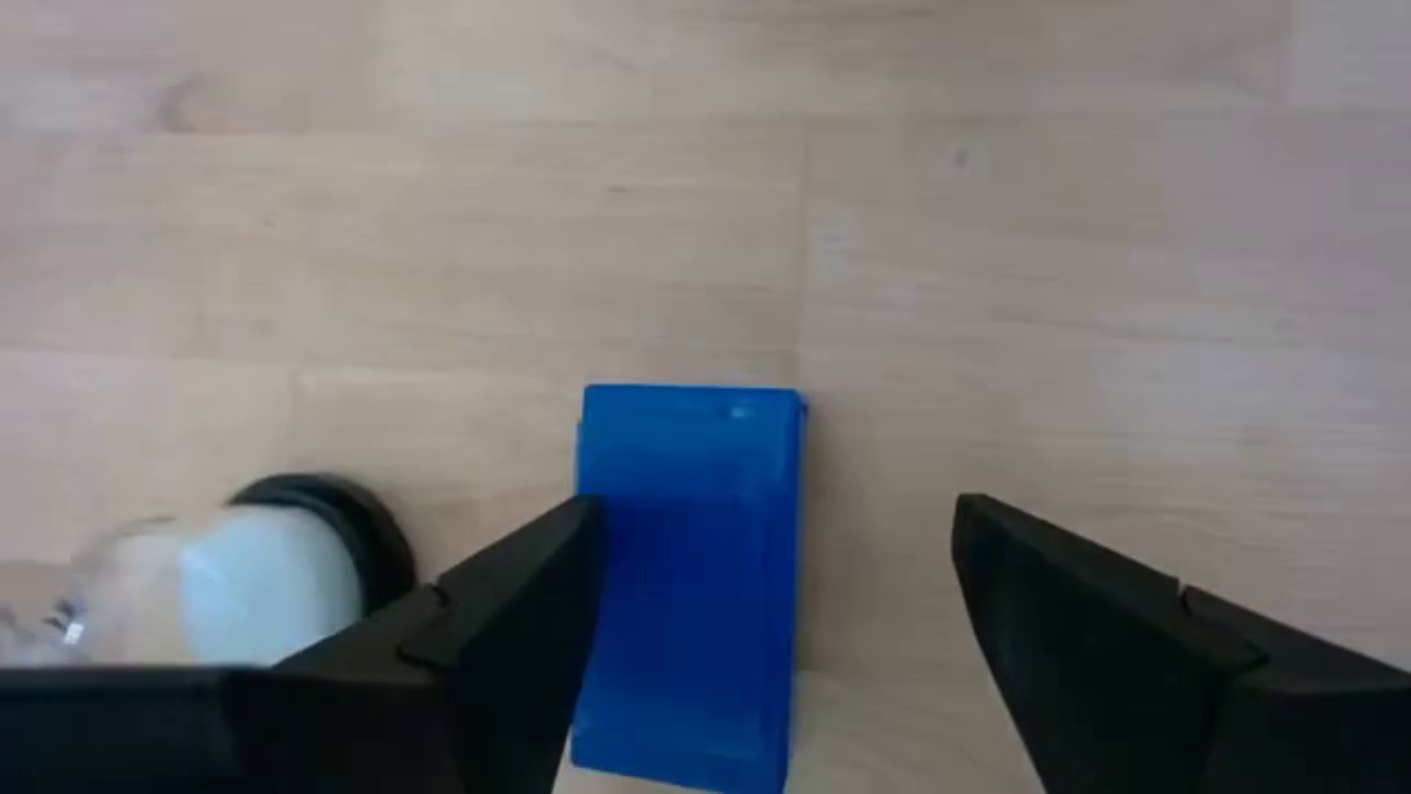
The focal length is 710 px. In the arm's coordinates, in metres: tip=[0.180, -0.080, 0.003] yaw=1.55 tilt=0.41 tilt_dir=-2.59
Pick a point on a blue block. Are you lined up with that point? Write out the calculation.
Blue block: at (688, 448)
Spot straight below the gripper: (776, 522)
Gap right in the image ≈ -0.012 m
Gap up in the image ≈ 0.012 m
Image right, in the arm's axes = (cos(yaw), sin(yaw)) = (cos(1.55), sin(1.55)) = (0.021, 1.000)
Image up, in the arm's axes = (-sin(yaw), cos(yaw)) = (-1.000, 0.021)
Move = gap right × image right + gap up × image up = -0.012 × (0.021, 1.000) + 0.012 × (-1.000, 0.021) = (-0.012, -0.012) m
Goal = tip + move = (0.180, -0.080) + (-0.012, -0.012) = (0.168, -0.092) m
Distance to move = √((-0.012)² + (-0.012)²) = 0.017 m
Lined up (within 0.02 m)? 0.017 < 0.02, so yes
